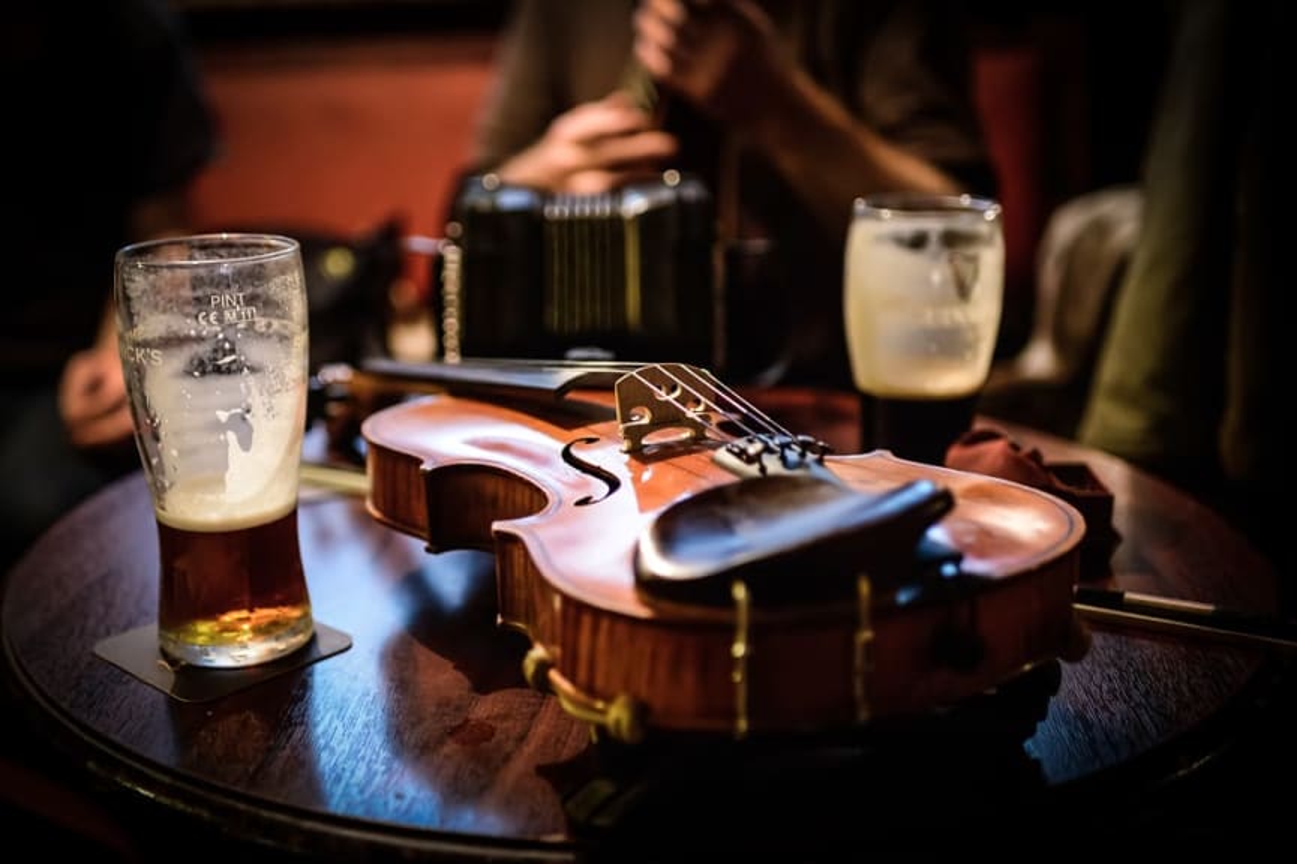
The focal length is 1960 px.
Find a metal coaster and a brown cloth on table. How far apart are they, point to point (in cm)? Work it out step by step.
Metal coaster: at (203, 678), depth ≈ 74.5 cm
Brown cloth on table: at (1047, 479), depth ≈ 81.6 cm
Offset in the image plane ≈ 34.3 cm
Depth offset = 81.6 - 74.5 = 7.1 cm
Total distance = √(offset in the image plane² + depth offset²) = √(34.3² + 7.1²) = 35.0 cm
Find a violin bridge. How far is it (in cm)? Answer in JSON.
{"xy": [664, 404], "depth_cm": 78.2}
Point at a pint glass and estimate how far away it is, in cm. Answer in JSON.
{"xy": [219, 438], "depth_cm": 73.6}
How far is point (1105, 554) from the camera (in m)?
0.831
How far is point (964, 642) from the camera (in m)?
0.630
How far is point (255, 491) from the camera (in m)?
0.745
